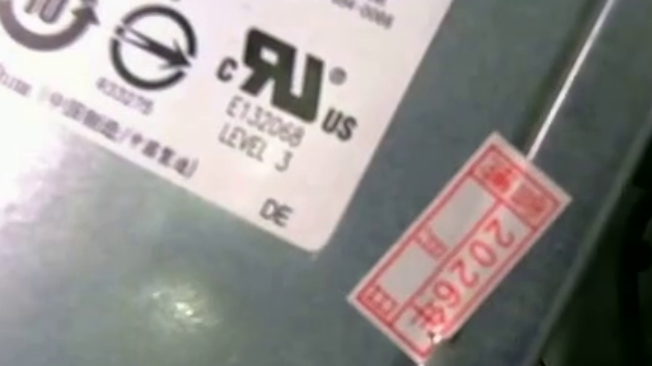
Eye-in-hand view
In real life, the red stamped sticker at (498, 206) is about 1.5 cm long.
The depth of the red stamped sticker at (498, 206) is 4.0 cm.
